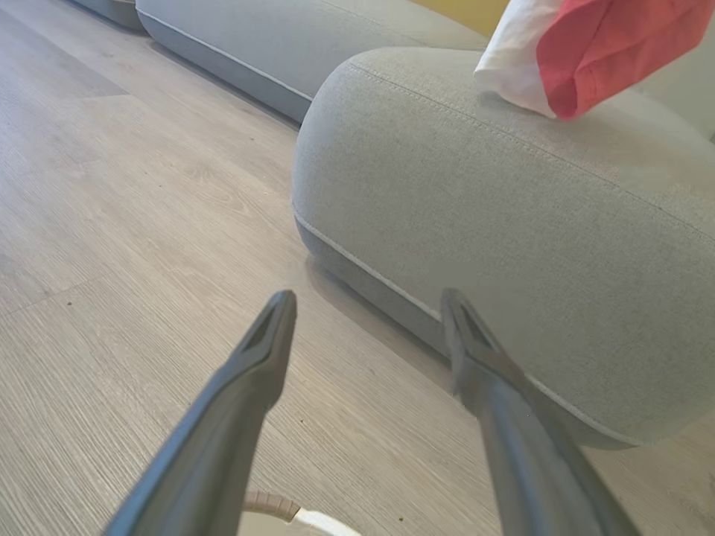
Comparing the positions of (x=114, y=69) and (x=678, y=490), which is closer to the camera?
(x=678, y=490)

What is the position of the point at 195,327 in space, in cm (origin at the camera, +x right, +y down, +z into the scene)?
(-21.9, 8.0, 50.6)

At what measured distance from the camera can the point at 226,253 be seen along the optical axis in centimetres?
62.5

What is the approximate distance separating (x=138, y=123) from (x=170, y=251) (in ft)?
1.56

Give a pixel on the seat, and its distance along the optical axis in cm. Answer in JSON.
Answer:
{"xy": [538, 246], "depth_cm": 35.6}

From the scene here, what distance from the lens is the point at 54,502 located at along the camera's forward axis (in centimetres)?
33.3

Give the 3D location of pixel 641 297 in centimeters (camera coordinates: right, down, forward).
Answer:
(26.2, 2.8, 31.8)

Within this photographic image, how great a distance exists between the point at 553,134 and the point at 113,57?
4.475 ft

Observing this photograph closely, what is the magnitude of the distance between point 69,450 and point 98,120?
0.77 metres

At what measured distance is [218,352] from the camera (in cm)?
48.6

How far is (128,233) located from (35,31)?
1.13 m

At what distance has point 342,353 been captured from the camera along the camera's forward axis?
1.741ft

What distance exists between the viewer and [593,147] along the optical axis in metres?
0.33

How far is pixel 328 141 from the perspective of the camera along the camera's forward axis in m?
0.47

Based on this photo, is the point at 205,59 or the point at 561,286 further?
the point at 205,59

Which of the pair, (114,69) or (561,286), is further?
(114,69)

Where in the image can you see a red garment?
(597, 45)

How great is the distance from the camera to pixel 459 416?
49.9 cm

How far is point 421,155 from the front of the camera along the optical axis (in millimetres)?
399
